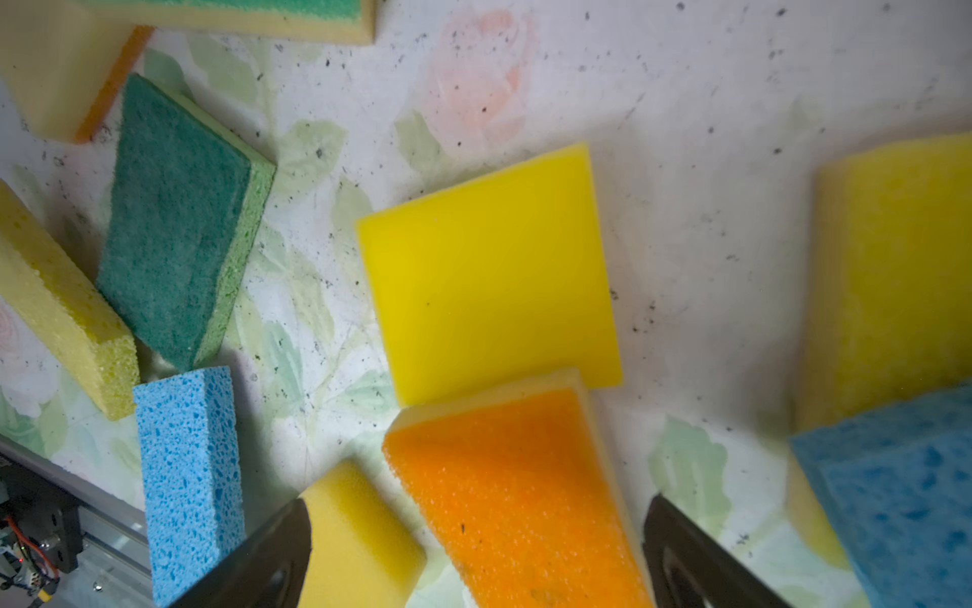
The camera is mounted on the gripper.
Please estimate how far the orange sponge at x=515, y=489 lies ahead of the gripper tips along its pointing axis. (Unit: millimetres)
12 mm
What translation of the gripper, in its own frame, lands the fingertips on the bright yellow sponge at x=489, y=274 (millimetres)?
6 mm right; 49 mm up; 47 mm forward
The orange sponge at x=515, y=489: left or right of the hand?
right
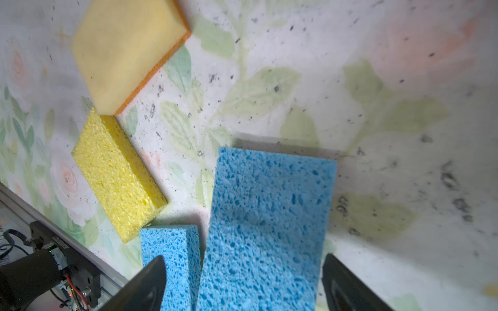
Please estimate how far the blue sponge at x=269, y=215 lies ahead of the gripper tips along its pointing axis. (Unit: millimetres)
19 mm
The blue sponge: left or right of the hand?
right
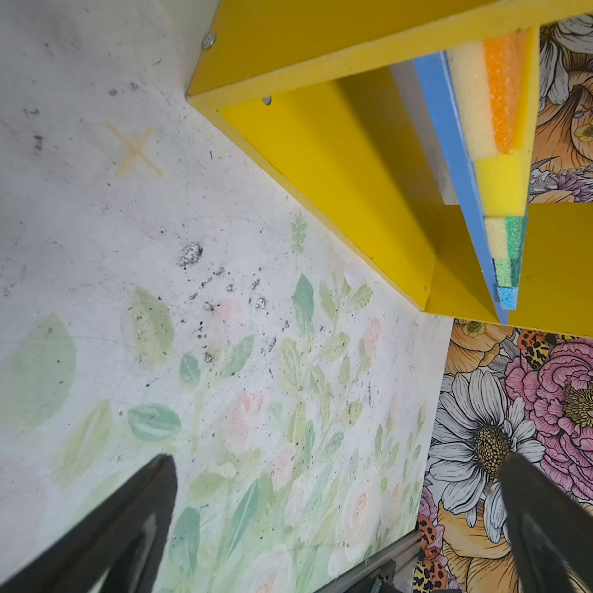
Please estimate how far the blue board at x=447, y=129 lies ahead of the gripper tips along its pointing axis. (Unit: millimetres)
116 mm
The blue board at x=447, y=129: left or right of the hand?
right
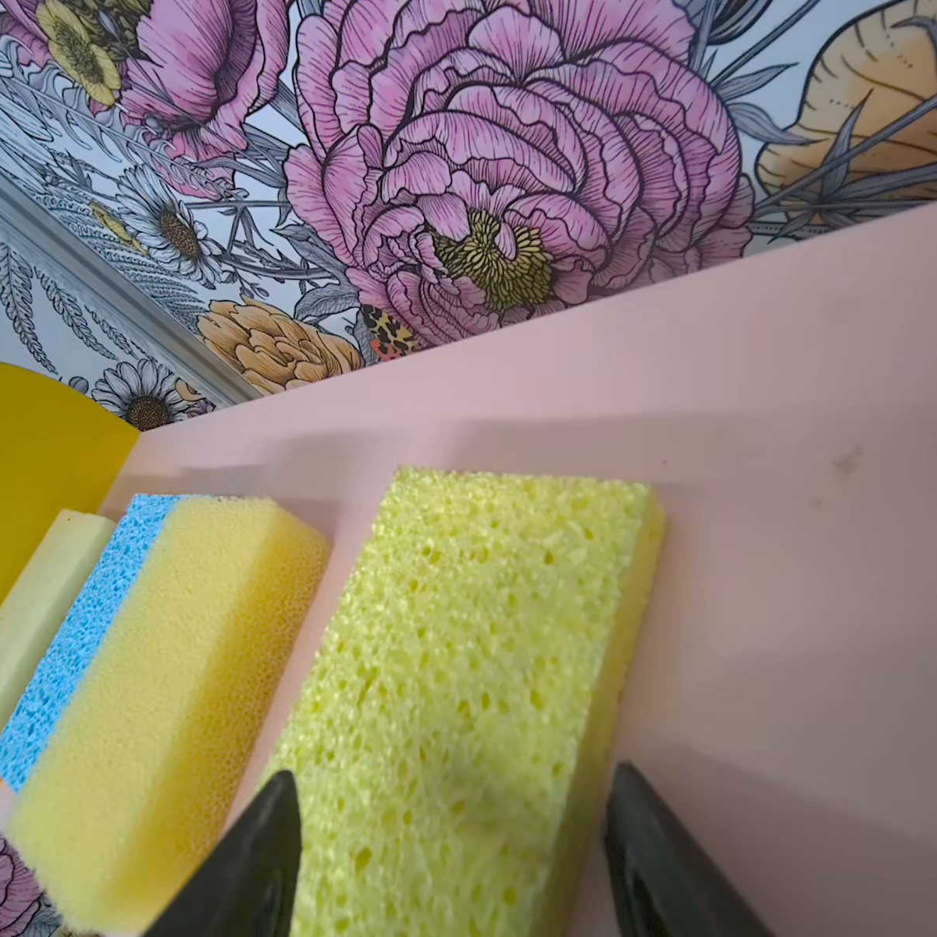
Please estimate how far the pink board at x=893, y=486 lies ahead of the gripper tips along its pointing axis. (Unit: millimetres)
27 mm
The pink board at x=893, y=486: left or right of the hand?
right
